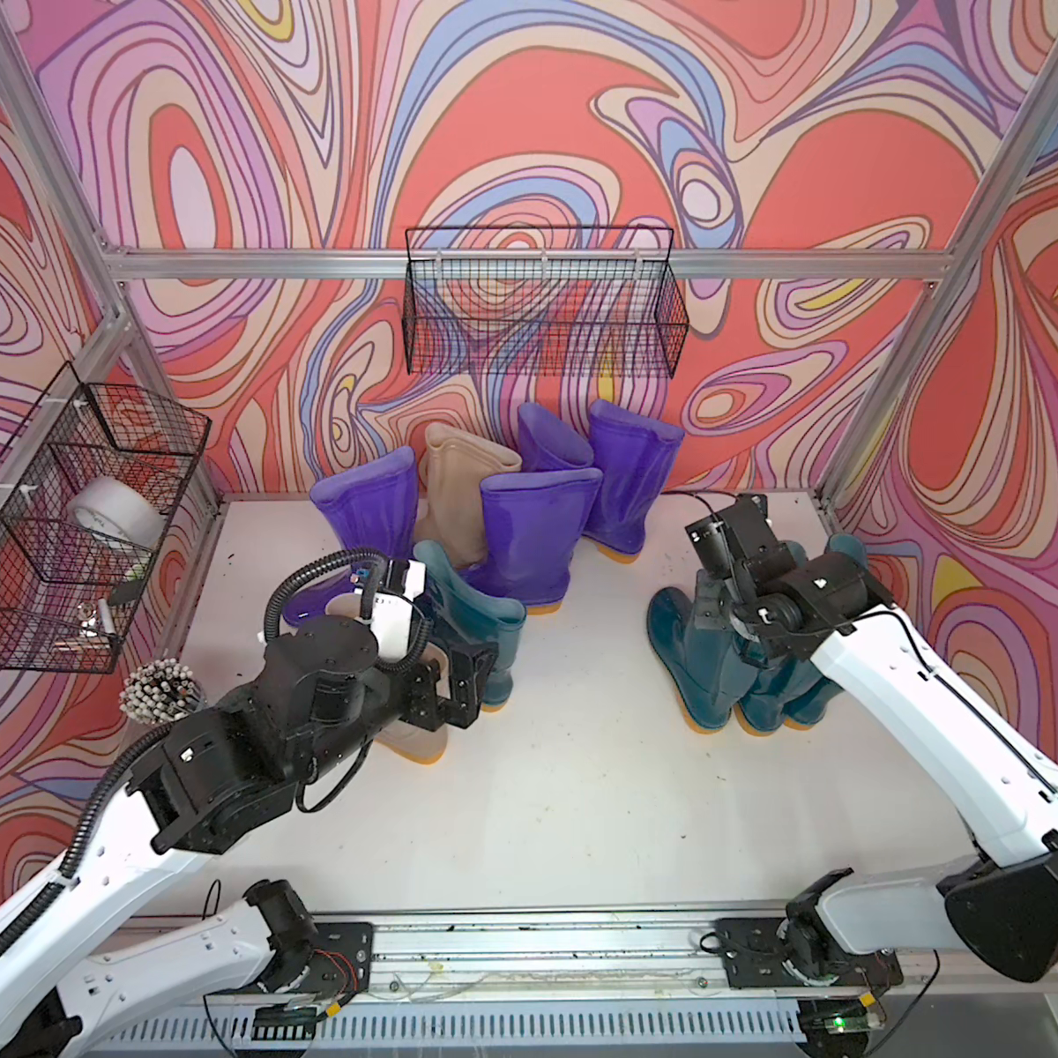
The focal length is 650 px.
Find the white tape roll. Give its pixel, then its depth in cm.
(108, 506), 75.3 cm
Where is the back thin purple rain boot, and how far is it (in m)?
(549, 443), 0.988 m
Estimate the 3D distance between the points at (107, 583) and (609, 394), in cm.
80.4
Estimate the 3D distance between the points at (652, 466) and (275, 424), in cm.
65.7
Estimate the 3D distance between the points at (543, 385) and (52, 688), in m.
0.836
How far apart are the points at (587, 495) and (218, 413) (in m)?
0.663
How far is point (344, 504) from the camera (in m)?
0.879
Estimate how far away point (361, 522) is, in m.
0.901
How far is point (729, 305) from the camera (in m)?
0.990
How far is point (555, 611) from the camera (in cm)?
106.0
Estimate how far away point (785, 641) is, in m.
0.518
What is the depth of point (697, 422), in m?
1.160
